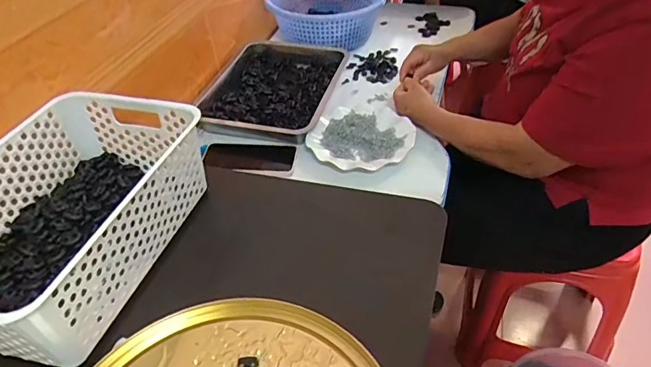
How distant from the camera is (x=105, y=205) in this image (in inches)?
23.49

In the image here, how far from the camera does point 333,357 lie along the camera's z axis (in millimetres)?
437

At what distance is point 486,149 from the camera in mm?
736

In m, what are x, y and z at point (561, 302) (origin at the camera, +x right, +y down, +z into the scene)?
(0.665, 0.335, 1.308)

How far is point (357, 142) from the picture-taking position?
2.789 feet

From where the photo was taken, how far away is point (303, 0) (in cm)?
133.6

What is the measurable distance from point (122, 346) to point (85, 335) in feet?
0.11

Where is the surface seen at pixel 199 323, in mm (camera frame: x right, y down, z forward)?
(-124, 139, 473)

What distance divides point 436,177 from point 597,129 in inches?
9.57

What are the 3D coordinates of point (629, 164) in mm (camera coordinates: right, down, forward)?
(435, -27, 666)

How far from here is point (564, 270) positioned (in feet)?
2.91

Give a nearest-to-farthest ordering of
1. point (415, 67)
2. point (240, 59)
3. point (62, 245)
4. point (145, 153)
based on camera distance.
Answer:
point (62, 245) → point (145, 153) → point (415, 67) → point (240, 59)

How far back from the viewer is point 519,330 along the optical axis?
134.2 centimetres

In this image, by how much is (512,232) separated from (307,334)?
516 mm

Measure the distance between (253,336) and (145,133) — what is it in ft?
1.05

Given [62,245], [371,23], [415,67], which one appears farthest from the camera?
[371,23]

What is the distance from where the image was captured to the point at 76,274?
0.42 m

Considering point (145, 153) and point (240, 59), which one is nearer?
point (145, 153)

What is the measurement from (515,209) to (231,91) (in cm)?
60.3

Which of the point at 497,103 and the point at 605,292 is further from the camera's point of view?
the point at 605,292

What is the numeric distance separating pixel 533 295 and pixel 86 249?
3.960ft

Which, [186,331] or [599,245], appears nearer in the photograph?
[186,331]

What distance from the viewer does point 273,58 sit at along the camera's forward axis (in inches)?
42.48
